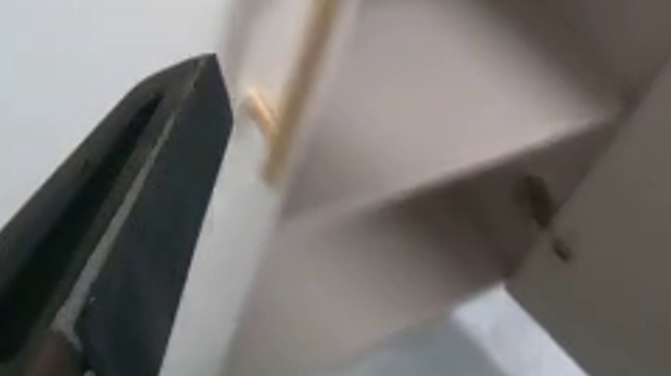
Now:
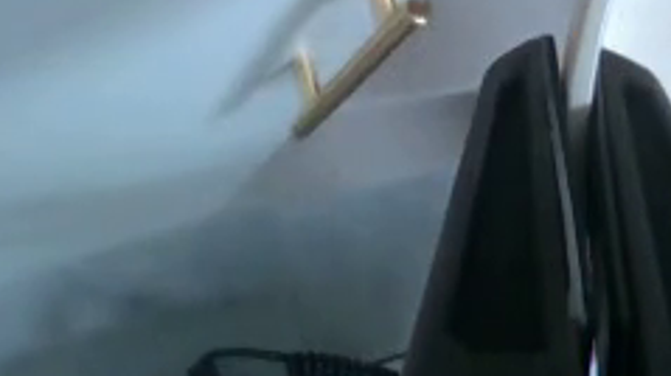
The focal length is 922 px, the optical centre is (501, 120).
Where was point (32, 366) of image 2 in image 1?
out of view
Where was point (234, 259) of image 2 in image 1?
out of view
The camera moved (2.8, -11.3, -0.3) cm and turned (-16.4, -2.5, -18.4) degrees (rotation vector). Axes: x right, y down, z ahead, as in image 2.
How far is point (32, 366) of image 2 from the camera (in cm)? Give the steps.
In image 1: out of view, so can't triangulate
Depth by eye ≈ 82.4 cm
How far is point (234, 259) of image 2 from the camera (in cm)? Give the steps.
In image 1: out of view, so can't triangulate
Depth by eye ≈ 94.5 cm
